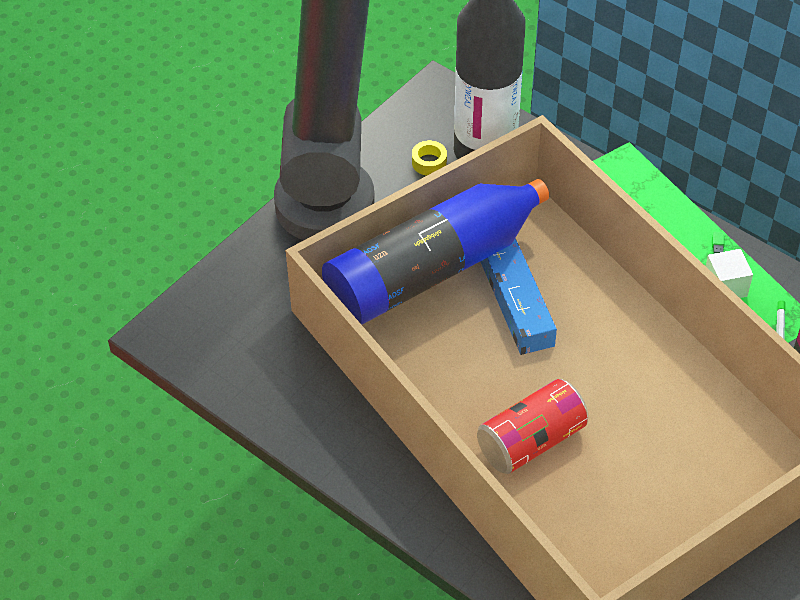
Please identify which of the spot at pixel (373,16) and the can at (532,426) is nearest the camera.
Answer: The can at (532,426)
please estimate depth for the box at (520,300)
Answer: 200 cm
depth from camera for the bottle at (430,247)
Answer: 195 cm
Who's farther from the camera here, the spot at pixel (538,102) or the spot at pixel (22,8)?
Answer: The spot at pixel (22,8)
